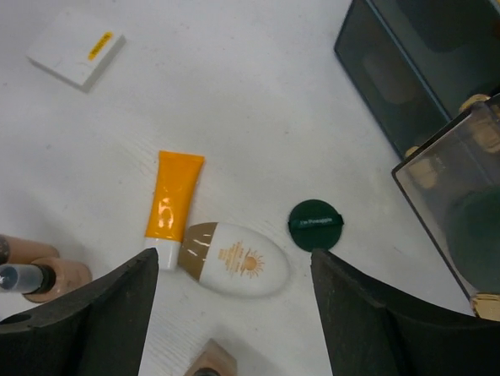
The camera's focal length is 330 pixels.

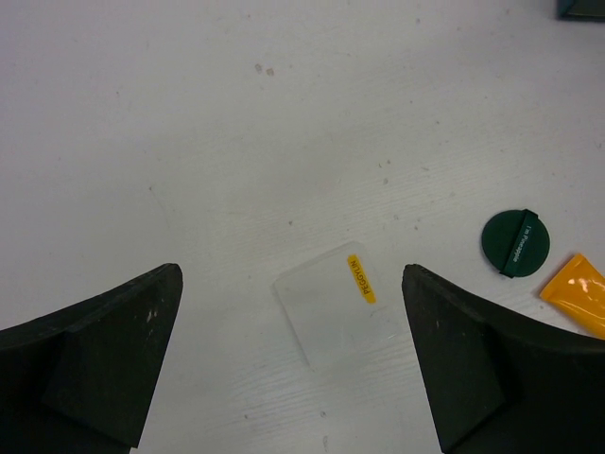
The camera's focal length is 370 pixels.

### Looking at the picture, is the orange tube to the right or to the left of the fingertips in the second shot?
right

